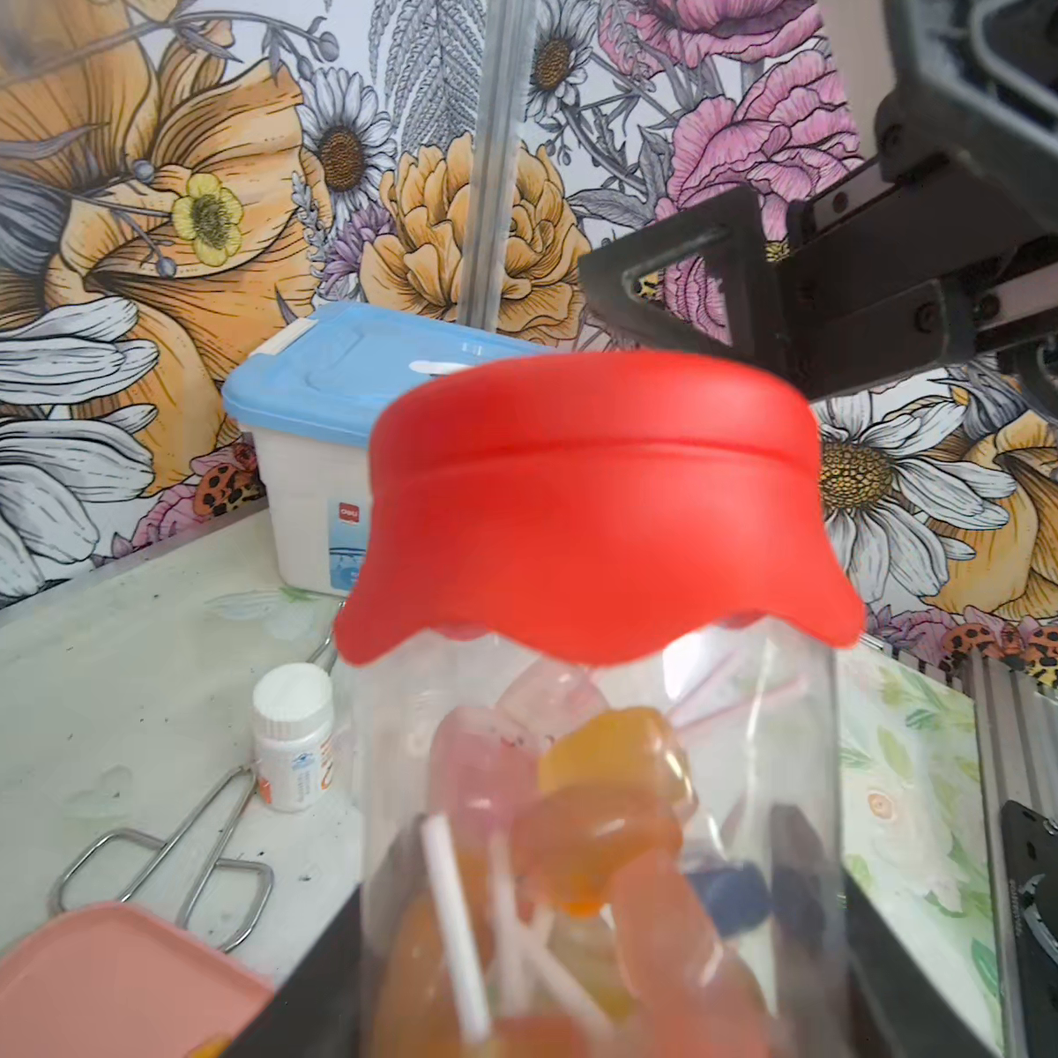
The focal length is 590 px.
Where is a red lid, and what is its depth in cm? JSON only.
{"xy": [600, 494], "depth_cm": 6.3}
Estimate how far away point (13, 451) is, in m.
0.43
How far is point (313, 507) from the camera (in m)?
0.47
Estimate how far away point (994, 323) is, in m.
0.15
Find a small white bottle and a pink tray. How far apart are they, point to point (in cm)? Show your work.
Small white bottle: at (294, 692), depth ≈ 35.0 cm
Pink tray: at (107, 986), depth ≈ 28.7 cm
Offset across the image ≈ 13.0 cm
Depth offset = 35.0 - 28.7 = 6.3 cm
Total distance = √(offset across the image² + depth offset²) = √(13.0² + 6.3²) = 14.4 cm
